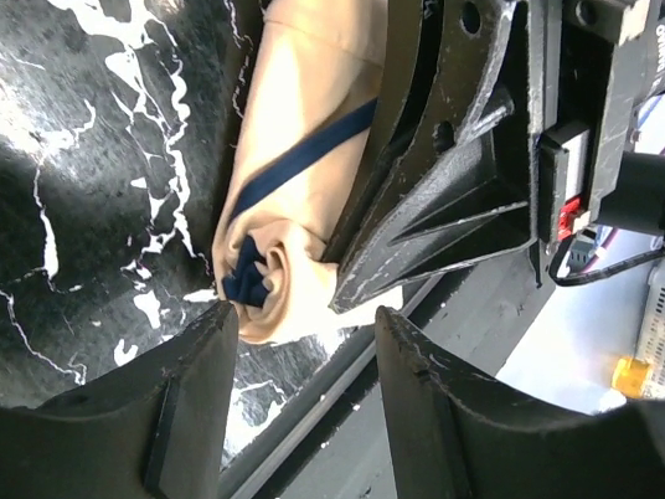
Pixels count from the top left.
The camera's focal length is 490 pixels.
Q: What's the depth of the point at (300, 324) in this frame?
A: It's about 16.7 centimetres away.
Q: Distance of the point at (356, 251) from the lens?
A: It's about 17.1 centimetres away.
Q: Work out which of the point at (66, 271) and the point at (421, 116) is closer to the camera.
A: The point at (66, 271) is closer.
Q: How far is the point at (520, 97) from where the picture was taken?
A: Depth: 13.2 centimetres.
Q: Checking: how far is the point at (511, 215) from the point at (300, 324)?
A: Best guess: 8.5 centimetres.
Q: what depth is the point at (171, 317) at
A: It's about 16.7 centimetres away.
